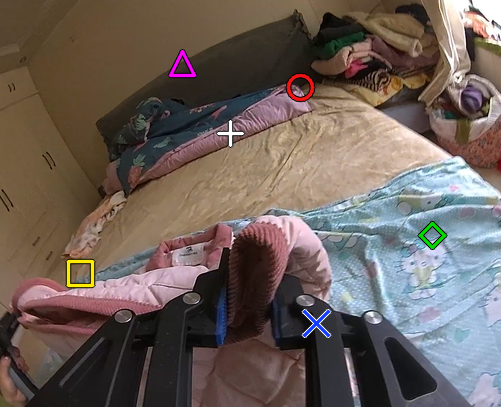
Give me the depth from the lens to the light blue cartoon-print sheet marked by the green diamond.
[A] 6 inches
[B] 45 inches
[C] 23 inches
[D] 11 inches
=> [D] 11 inches
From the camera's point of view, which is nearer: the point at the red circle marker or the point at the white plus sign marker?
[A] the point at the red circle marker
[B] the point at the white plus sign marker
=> [B] the point at the white plus sign marker
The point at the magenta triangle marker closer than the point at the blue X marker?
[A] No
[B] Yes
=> [A] No
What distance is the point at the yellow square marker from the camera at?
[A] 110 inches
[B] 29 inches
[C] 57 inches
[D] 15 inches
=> [B] 29 inches
